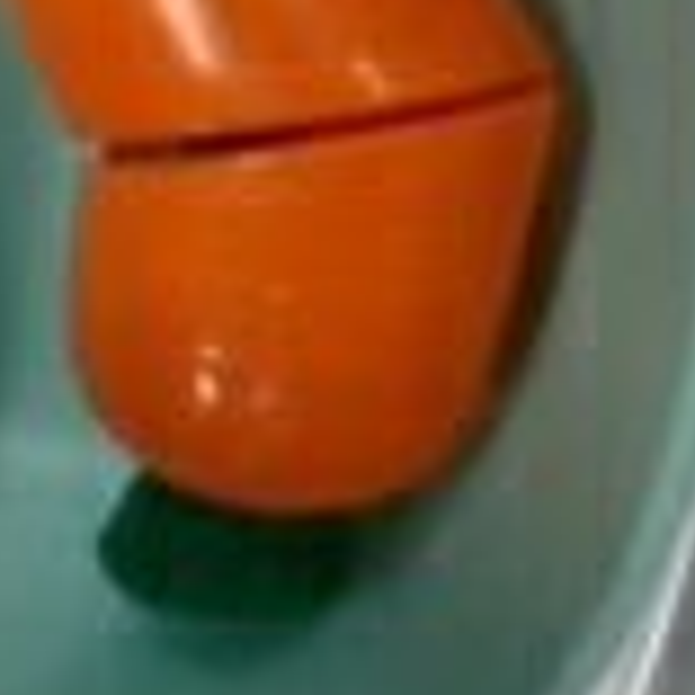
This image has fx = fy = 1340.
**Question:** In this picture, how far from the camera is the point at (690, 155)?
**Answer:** Roughly 70 mm.

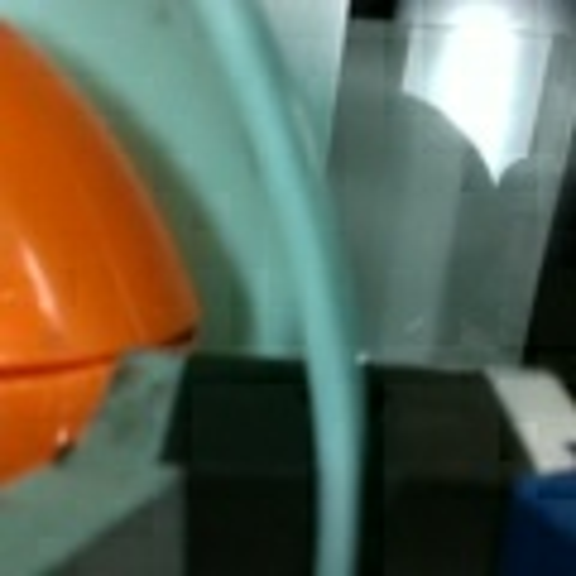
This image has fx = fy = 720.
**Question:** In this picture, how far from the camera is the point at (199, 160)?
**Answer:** Roughly 159 mm.

